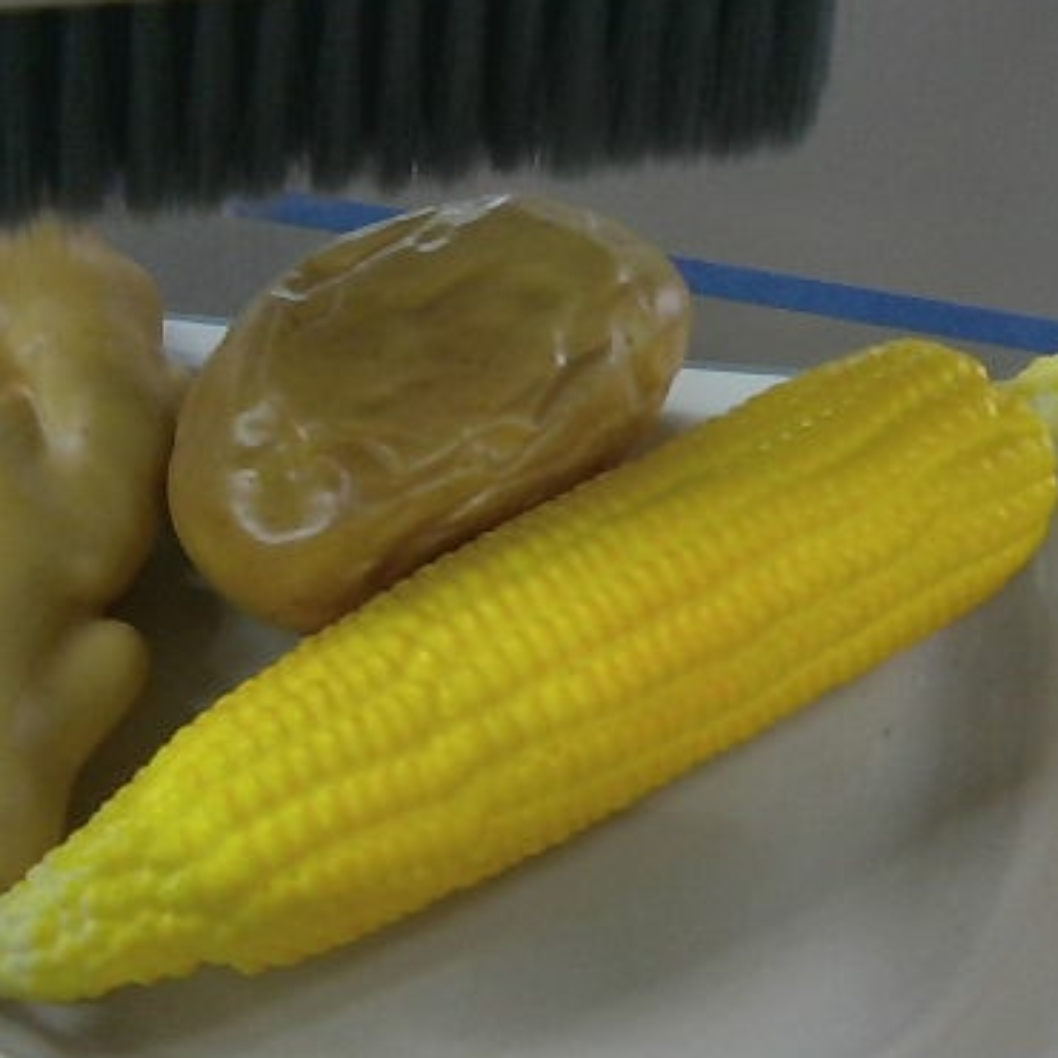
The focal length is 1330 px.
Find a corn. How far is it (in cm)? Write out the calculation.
Position in the image: (599, 667)
Edges: (472, 547), (616, 810)
Size in pixels = sqrt((616 - 472)**2 + (810 - 547)**2) = 300 px
Real size ~ 4.3 cm
Distance = focal length * real size / size in pixels = 1330 * 4.3 / 300 = 19.1 cm
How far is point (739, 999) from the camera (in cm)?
20.8
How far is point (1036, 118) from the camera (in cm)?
32.8
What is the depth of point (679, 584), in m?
0.191
